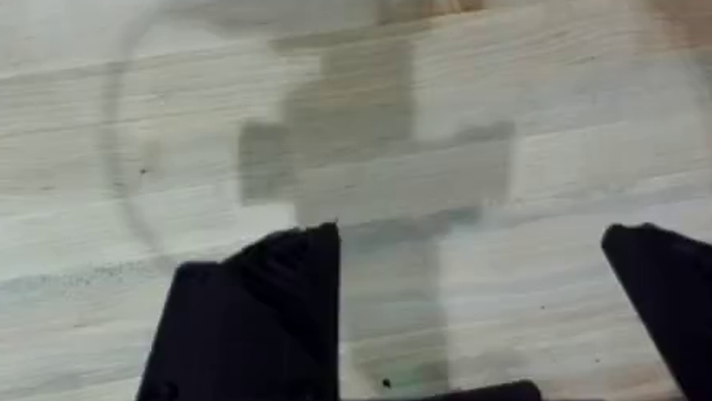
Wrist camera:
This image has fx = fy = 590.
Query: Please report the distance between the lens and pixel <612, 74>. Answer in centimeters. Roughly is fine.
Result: 42
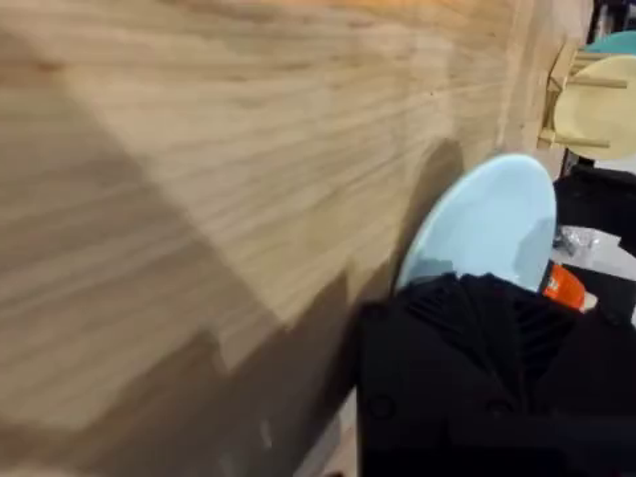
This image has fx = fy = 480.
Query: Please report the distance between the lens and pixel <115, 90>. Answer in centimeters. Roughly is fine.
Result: 6
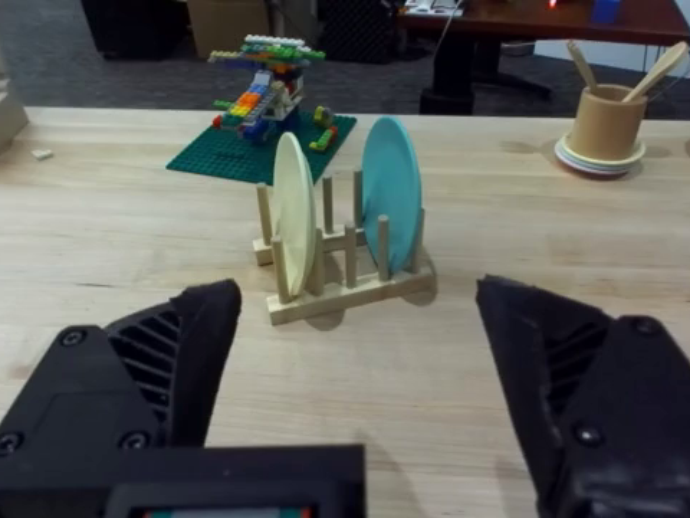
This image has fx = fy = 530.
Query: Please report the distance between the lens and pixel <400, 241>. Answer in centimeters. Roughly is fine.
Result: 36
